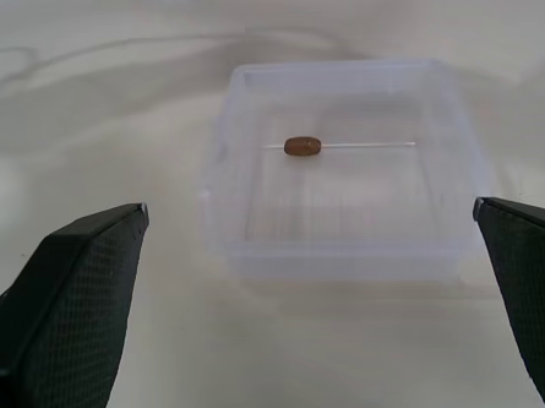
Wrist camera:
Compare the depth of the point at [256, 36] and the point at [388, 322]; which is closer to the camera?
The point at [388, 322].

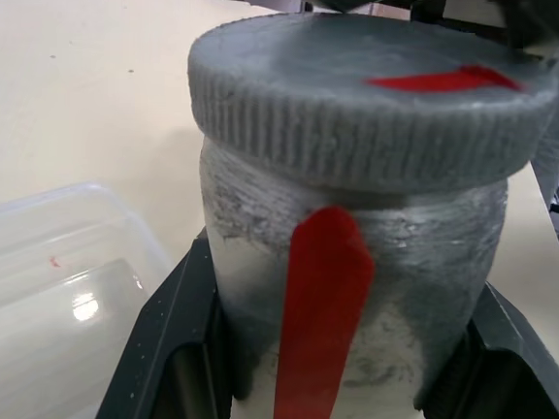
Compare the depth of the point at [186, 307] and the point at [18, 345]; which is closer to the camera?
The point at [186, 307].

